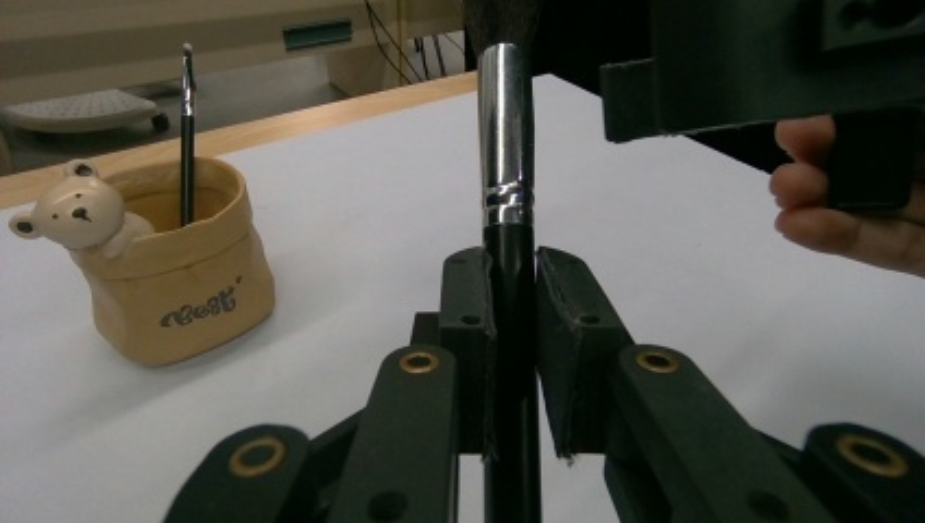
With respect to the shiny silver ferrule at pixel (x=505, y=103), is the tan cup on the right or the left as seen in the photo? Left
To be at the shiny silver ferrule, must the tan cup go farther from the camera or closer to it? Closer
in the photo, does the tan cup have to go down or up to get to the shiny silver ferrule? Up
